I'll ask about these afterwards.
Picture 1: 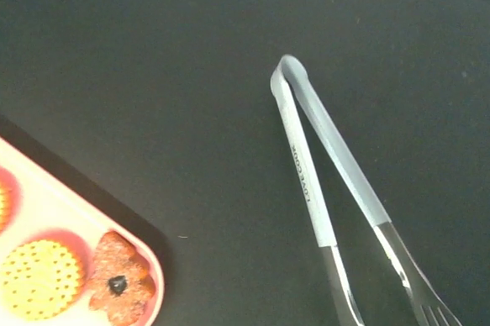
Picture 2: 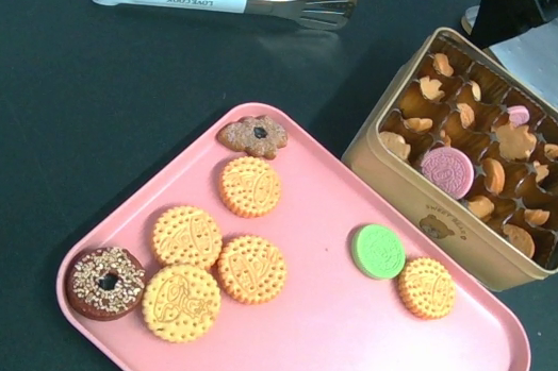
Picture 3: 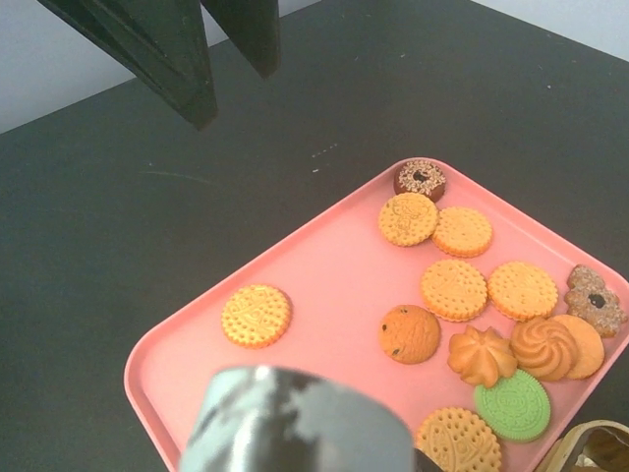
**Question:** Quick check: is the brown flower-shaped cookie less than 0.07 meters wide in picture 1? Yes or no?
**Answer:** yes

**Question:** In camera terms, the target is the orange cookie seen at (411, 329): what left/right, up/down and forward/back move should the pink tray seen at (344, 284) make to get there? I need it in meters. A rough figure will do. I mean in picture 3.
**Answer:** right: 0.04 meters / down: 0.03 meters / back: 0.03 meters

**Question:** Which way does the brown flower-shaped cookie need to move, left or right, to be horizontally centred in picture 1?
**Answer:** right

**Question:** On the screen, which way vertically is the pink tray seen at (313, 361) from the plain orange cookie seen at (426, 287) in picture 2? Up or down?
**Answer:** down

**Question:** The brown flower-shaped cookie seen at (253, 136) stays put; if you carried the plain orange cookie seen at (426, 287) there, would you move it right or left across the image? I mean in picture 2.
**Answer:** left

